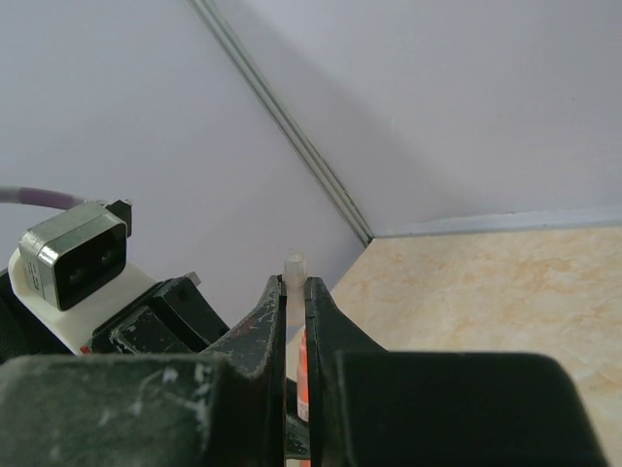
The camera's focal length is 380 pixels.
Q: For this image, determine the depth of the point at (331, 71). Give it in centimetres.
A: 74
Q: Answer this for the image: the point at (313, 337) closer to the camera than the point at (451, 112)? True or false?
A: true
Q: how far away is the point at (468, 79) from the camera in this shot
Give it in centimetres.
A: 58
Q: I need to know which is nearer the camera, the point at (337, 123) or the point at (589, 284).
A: point at (589, 284)
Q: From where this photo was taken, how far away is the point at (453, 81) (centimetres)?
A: 60
